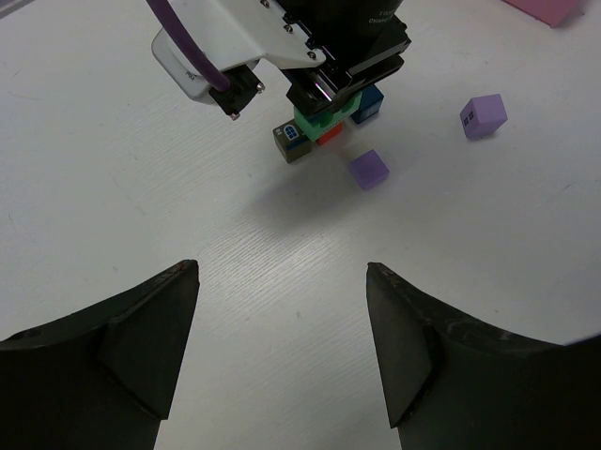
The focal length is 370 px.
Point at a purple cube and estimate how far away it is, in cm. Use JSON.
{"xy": [483, 116], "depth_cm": 35.9}
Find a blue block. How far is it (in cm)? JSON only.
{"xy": [372, 98], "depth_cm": 37.0}
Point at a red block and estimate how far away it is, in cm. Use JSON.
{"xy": [334, 131], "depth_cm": 38.4}
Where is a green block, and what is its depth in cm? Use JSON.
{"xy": [315, 128], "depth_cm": 34.2}
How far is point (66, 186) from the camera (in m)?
0.40
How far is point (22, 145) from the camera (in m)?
0.41
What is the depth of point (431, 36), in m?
0.41
